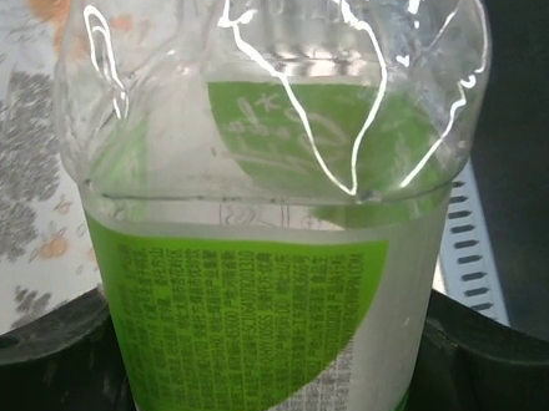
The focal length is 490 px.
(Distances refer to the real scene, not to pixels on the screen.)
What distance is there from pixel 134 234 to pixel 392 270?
34 mm

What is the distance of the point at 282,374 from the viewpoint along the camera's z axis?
7.0 cm

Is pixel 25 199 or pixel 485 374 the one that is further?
pixel 25 199

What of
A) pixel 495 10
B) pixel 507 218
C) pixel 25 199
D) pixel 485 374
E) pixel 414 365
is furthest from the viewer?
pixel 495 10

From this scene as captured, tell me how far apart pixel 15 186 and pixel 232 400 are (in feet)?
0.962

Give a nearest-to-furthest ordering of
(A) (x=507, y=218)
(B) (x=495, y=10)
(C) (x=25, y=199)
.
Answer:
(C) (x=25, y=199) → (A) (x=507, y=218) → (B) (x=495, y=10)

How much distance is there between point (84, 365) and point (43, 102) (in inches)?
11.68

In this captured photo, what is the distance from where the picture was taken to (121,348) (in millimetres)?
81

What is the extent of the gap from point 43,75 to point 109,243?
0.308m

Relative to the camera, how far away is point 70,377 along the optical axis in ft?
0.227

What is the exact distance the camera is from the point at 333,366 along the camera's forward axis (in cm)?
7.0

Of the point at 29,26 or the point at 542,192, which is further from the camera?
the point at 542,192

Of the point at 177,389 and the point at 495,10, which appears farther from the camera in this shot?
the point at 495,10

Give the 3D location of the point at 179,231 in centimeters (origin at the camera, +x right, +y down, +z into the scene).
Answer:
(-1.2, 0.3, 6.1)

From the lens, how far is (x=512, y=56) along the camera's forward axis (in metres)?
0.385

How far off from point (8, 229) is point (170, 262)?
29.2 centimetres

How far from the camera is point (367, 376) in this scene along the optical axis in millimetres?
73

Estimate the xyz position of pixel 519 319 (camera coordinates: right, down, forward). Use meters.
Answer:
(0.175, 0.081, 0.352)

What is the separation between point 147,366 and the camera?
7.5 cm

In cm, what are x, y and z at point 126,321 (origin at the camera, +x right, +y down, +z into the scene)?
(-2.2, 1.7, 7.3)

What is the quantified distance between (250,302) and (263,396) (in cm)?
1.8

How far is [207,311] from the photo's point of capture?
65 mm

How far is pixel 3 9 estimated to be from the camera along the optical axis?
12.96 inches
